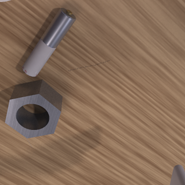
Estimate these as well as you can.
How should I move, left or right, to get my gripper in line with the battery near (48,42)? left
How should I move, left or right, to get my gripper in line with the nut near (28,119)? left
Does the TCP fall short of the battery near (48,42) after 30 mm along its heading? yes
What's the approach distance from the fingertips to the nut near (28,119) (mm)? 46 mm
